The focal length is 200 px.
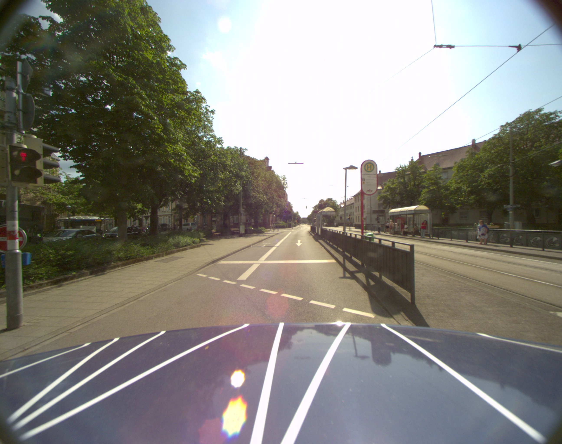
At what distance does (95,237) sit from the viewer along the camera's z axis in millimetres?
14271

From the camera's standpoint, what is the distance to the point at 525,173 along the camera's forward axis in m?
19.7

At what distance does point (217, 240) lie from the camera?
695 inches

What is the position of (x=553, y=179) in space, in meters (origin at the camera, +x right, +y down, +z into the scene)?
(26.83, -4.43, 19.50)

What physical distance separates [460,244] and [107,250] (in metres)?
19.3

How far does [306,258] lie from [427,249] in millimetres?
8023

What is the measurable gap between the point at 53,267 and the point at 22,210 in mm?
5709

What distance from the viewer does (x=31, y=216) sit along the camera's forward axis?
879 centimetres

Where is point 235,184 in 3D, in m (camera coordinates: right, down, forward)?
(-4.58, -3.88, 19.25)

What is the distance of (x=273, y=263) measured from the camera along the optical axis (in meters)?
8.15

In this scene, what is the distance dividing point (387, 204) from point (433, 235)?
30.9m

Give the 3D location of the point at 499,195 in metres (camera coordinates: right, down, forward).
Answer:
(24.41, -3.29, 22.15)

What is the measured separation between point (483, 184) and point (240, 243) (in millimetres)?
30705

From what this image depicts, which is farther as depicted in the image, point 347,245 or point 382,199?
point 382,199

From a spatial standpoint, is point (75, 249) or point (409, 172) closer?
point (75, 249)

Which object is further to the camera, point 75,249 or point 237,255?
point 237,255

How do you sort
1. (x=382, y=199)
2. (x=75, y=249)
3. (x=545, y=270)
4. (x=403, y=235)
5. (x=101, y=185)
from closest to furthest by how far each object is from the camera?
(x=75, y=249), (x=545, y=270), (x=101, y=185), (x=403, y=235), (x=382, y=199)

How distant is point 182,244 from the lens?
10.8 metres

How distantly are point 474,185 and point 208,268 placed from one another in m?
33.6

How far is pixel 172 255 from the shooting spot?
9.55 metres

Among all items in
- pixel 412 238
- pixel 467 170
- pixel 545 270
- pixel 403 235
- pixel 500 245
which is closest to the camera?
pixel 545 270

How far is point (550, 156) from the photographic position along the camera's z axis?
18599 millimetres

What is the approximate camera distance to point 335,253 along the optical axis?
9485 millimetres
